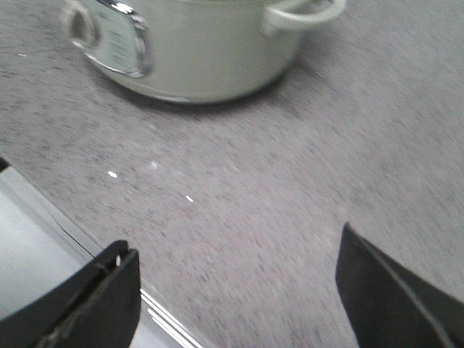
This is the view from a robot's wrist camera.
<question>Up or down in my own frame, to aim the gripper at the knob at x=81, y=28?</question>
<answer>up</answer>
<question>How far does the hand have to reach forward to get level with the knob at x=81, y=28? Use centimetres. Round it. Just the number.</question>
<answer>21</answer>
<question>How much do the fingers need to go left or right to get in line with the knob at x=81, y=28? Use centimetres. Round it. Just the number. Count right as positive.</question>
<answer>-13</answer>
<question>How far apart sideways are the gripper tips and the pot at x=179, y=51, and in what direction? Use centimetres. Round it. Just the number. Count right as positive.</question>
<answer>-5</answer>
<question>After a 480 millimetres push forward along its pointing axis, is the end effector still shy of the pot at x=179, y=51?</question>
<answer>No.</answer>
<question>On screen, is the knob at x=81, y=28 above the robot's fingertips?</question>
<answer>Yes.</answer>
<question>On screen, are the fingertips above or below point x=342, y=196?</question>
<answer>Below.</answer>
